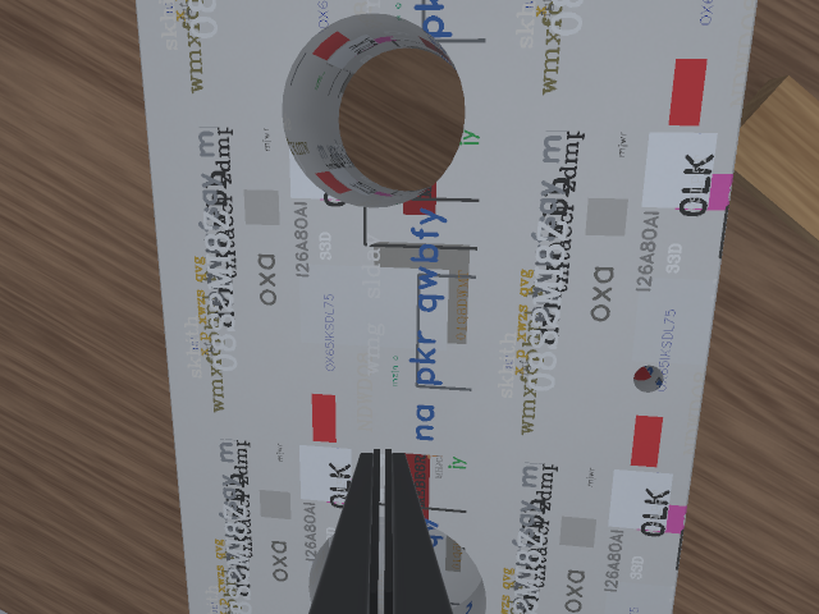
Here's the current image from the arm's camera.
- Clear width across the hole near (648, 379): 0.6 cm
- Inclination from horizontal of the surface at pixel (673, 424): 0 deg
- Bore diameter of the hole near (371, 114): 4.0 cm
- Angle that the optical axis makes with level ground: 73 deg
